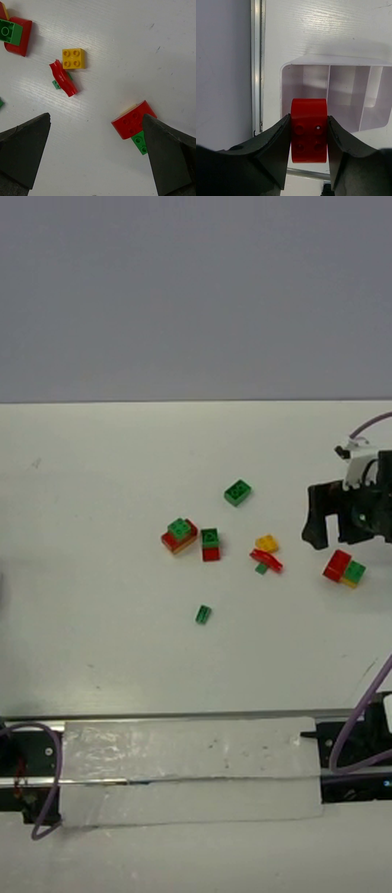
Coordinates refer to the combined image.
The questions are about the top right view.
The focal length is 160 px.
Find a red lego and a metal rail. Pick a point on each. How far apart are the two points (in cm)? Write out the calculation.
Red lego: at (309, 130), depth ≈ 14.1 cm
Metal rail: at (256, 61), depth ≈ 30.6 cm
Difference in the image plane ≈ 14.7 cm
Depth difference = 30.6 - 14.1 = 16.5 cm
Straight-line distance = √(difference in the image plane² + depth difference²) = √(14.7² + 16.5²) = 22.1 cm
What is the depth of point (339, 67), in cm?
28.1
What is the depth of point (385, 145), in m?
0.33
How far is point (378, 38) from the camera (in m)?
0.26
